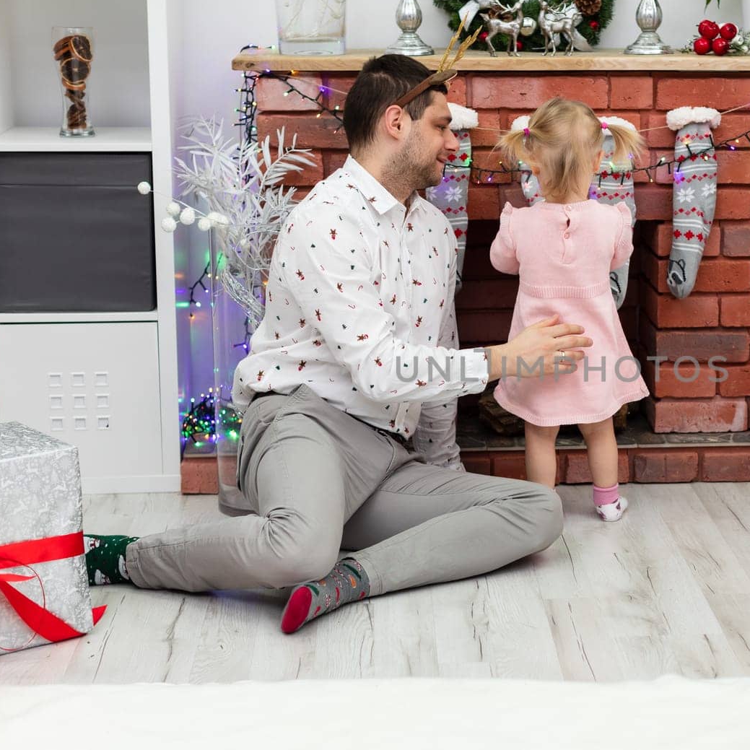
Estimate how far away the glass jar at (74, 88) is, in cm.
296.1
